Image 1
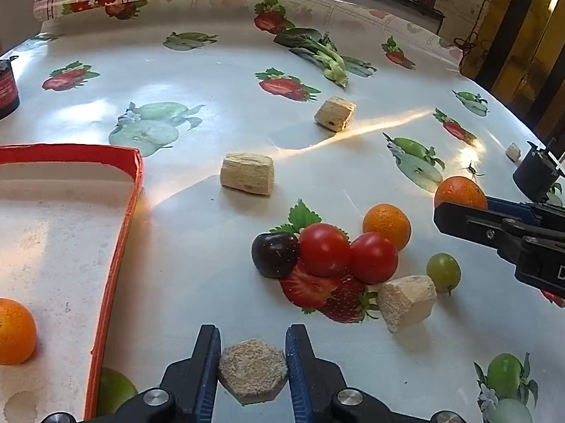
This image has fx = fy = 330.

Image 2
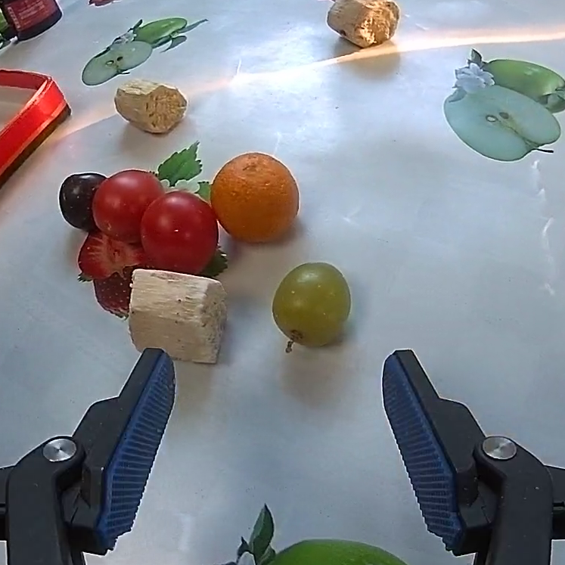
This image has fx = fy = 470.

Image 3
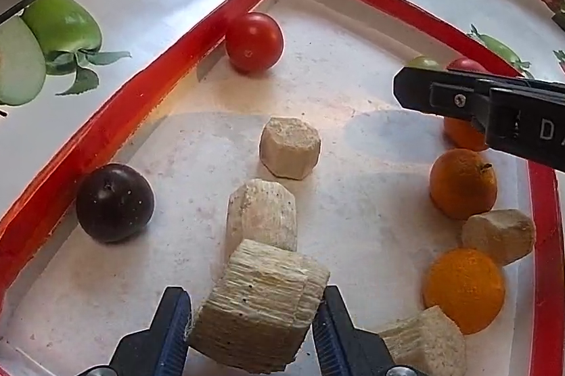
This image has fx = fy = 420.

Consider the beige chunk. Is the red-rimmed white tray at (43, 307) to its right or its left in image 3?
left

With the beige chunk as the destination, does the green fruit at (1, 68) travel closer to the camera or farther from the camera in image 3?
closer

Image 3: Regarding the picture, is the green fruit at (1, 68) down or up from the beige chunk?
up

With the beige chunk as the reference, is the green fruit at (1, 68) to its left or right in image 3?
left

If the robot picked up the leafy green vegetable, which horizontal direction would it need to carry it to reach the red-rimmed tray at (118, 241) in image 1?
left

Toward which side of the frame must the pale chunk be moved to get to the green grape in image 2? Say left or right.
right

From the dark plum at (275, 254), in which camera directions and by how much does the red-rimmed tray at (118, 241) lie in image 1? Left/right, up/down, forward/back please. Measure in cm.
8.2 cm left; 0.7 cm up; 2.3 cm back

